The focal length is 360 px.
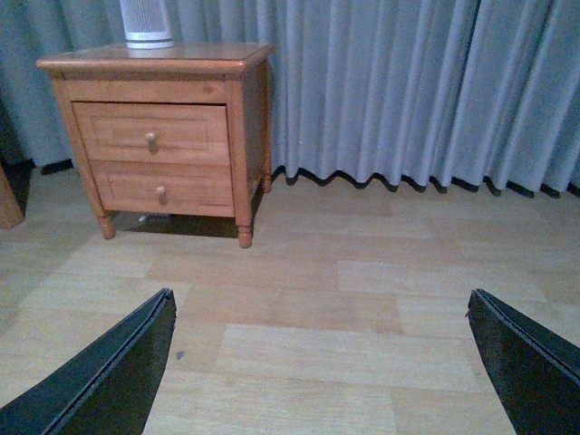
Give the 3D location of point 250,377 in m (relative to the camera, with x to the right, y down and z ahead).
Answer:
(-0.075, 0.294, 0.679)

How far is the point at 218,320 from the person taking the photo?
2.660 feet

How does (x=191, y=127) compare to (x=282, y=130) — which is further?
(x=282, y=130)

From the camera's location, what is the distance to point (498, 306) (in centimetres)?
9.0

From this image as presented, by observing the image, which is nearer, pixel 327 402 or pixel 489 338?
pixel 489 338

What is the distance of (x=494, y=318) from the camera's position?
0.089 metres

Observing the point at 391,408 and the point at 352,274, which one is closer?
the point at 391,408

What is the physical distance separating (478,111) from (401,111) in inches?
9.25

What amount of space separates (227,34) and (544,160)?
1.025 m

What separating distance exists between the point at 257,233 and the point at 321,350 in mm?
470

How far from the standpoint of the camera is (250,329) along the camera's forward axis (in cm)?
78.5

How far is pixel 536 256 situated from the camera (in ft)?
3.326

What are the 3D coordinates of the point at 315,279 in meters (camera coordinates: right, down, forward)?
(0.066, 0.150, 0.939)

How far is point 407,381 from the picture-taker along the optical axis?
0.674 m

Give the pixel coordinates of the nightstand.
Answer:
[154, 62]

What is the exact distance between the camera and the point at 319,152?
1156 millimetres

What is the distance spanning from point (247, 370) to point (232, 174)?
1.435 feet

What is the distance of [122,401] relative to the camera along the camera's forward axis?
2.98 inches
